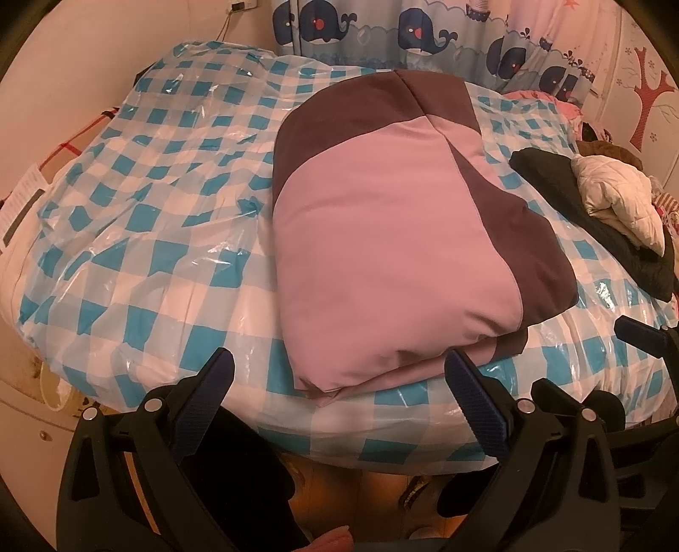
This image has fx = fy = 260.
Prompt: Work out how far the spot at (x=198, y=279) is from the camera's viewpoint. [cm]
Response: about 31.4 cm

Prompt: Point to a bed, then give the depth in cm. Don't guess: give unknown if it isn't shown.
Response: (x=141, y=239), 31.6 cm

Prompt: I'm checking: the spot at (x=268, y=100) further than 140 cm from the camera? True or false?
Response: false

